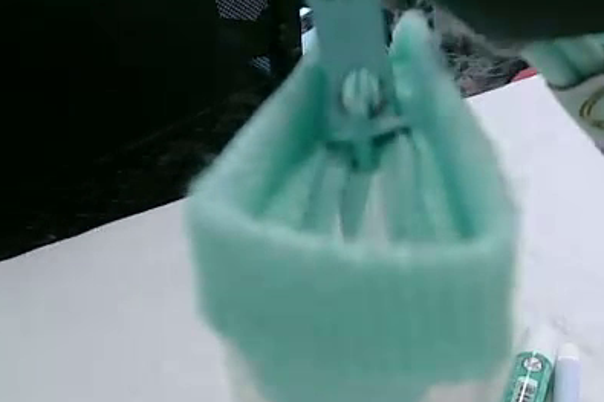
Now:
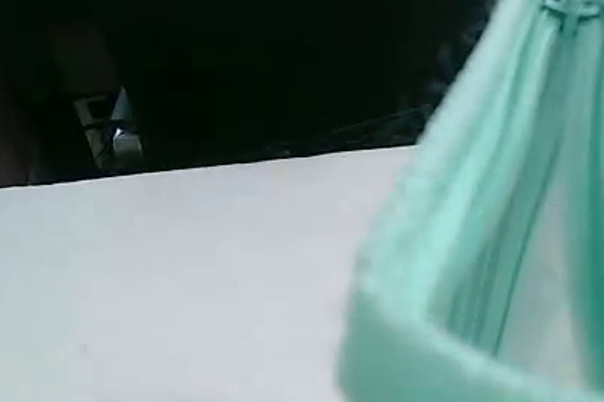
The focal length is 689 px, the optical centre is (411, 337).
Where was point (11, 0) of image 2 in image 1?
out of view
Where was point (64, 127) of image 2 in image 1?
out of view
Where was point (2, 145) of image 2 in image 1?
out of view
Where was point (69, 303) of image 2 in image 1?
out of view
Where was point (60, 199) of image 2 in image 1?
out of view
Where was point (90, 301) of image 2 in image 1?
out of view
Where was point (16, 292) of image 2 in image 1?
out of view
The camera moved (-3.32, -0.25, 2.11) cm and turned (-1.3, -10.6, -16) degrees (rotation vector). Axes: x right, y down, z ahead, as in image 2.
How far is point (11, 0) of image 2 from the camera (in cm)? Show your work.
In image 1: out of view, so can't triangulate
Depth by eye ~ 122.6 cm
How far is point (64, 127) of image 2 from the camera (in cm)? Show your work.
In image 1: out of view, so can't triangulate
Depth by eye ~ 142.3 cm
